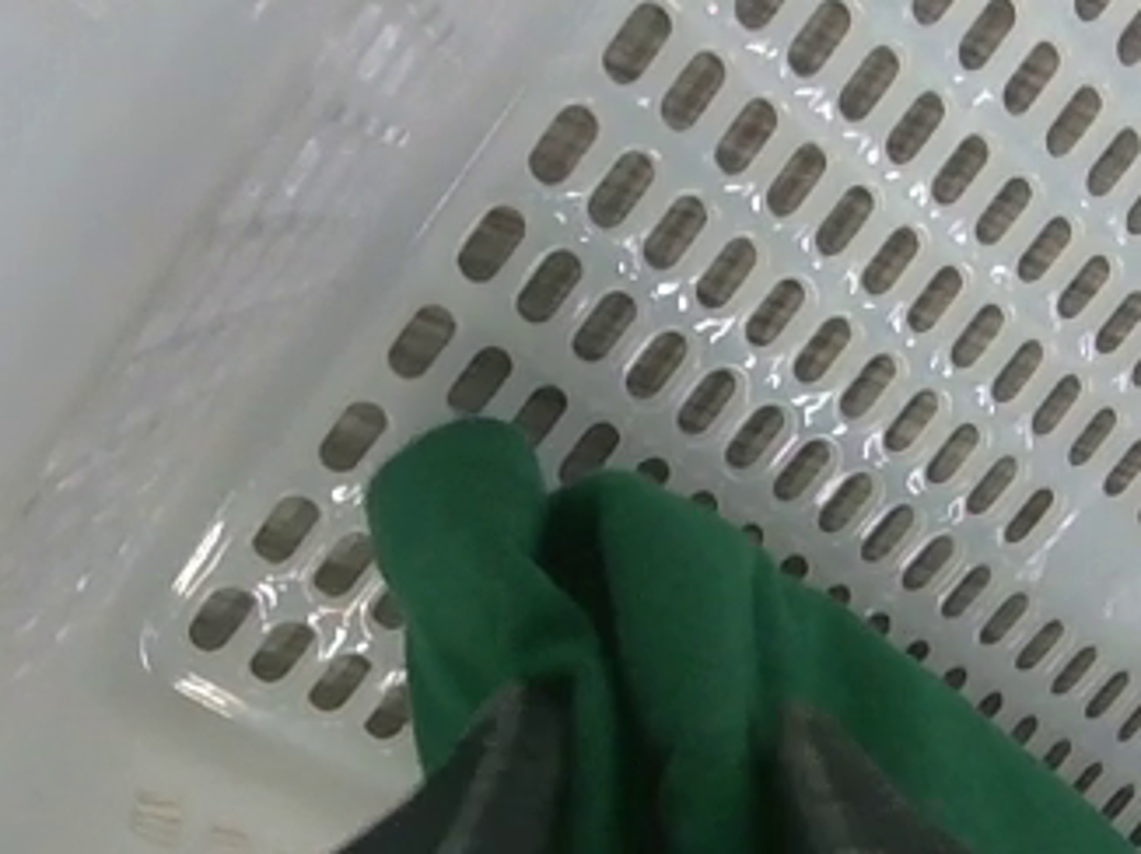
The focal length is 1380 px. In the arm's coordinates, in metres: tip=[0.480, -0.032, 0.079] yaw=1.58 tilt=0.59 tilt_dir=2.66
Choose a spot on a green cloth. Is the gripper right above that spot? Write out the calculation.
Green cloth: pixel (603, 589)
Going straight down, the gripper lands at: (665, 721)
Offset right in the image ≈ -0.005 m
Offset up in the image ≈ 0.012 m
Image right, in the arm's axes = (cos(yaw), sin(yaw)) = (cos(1.58), sin(1.58)) = (-0.009, 1.000)
Image up, in the arm's axes = (-sin(yaw), cos(yaw)) = (-1.000, -0.009)
Move = offset right * image right + offset up * image up = -0.005 * (-0.009, 1.000) + 0.012 * (-1.000, -0.009) = (-0.012, -0.005) m
Target = tip + move = (0.480, -0.032) + (-0.012, -0.005) = (0.468, -0.037) m
Distance to move = sqrt((-0.012)^2 + (-0.005)^2) = 0.013 m
Lined up (within 0.02 m)? 0.013 < 0.02, so yes
